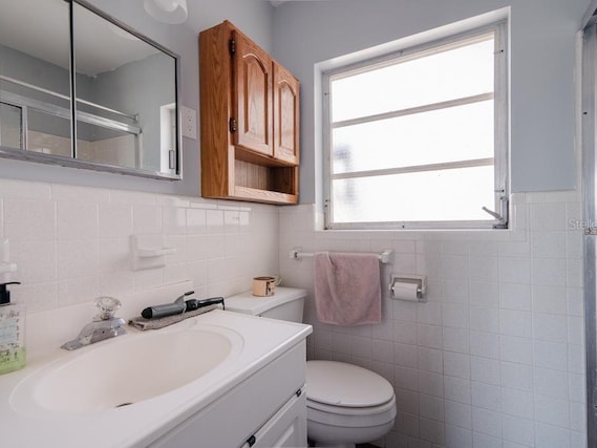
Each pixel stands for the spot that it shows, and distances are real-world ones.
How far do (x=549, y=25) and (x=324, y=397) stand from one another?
1745 mm

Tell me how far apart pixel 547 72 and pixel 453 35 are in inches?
19.1

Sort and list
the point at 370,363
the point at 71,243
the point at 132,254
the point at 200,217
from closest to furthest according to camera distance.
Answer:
the point at 71,243 < the point at 132,254 < the point at 200,217 < the point at 370,363

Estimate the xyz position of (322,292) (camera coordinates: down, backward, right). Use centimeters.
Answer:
(37, -160, 13)

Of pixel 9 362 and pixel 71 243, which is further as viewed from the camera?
pixel 71 243

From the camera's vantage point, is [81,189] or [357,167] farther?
[357,167]

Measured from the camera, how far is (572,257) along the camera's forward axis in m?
1.18

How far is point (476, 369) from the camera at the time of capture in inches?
53.0

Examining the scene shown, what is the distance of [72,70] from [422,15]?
152 centimetres

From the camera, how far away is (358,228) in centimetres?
174

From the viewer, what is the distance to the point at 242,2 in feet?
5.27

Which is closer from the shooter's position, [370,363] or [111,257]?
[111,257]

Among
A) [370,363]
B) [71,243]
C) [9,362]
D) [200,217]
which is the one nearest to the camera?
[9,362]

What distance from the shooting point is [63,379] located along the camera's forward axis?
696 mm

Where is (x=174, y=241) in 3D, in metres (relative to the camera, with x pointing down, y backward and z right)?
(0.07, -1.18, -0.49)

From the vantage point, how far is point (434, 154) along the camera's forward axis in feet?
5.11

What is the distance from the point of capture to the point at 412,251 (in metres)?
1.47

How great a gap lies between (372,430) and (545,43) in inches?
66.2

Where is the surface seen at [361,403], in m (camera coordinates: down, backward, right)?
(0.69, -1.15, 0.24)

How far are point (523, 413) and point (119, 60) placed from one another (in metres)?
2.08

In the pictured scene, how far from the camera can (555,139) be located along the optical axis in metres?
1.21

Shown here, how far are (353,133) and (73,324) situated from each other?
1573mm

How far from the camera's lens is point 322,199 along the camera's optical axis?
5.99 ft
